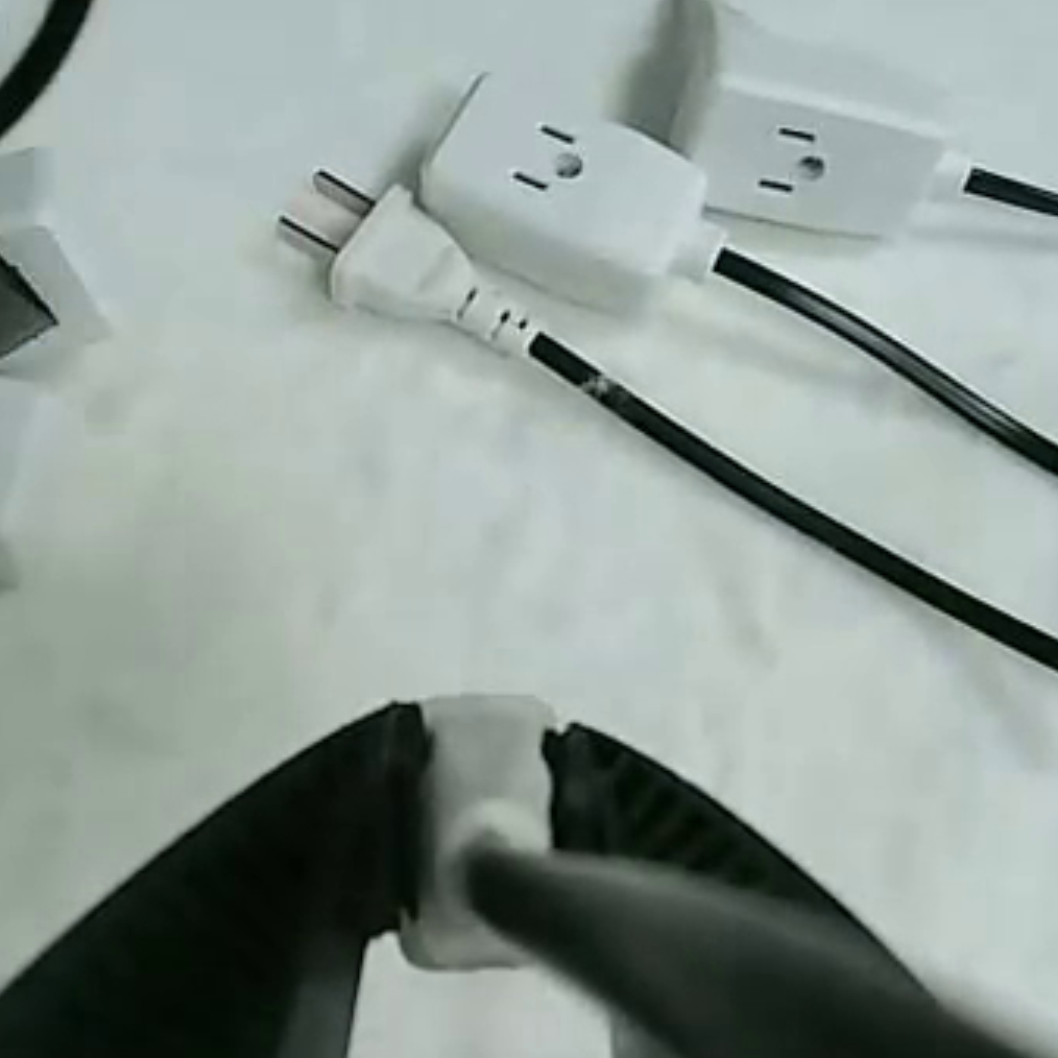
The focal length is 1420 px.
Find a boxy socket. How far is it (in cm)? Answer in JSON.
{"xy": [555, 192], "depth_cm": 25.9}
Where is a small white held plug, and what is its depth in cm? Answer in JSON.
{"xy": [467, 878], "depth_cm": 11.3}
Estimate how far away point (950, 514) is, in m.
0.268
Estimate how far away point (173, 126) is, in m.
0.284
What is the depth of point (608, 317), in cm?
27.4
